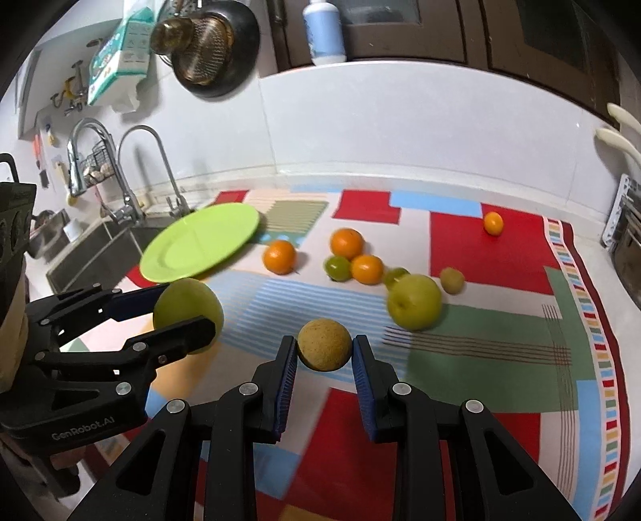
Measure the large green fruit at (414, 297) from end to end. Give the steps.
Real span ≈ 4.7 cm
Edges: (414, 274), (414, 330)
Apparent span = 330 − 274 = 56 px
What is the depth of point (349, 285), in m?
0.26
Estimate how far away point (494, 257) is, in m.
0.27
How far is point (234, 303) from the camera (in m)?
0.26
